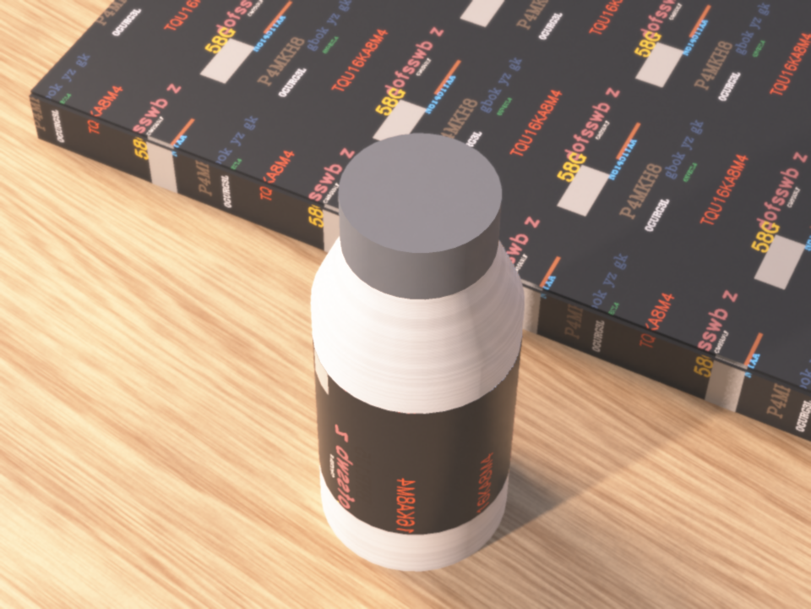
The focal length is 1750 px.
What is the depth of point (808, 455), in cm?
40.5
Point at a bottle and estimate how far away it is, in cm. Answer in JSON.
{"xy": [416, 354], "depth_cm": 32.9}
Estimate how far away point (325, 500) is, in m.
0.387
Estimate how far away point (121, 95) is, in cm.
45.5
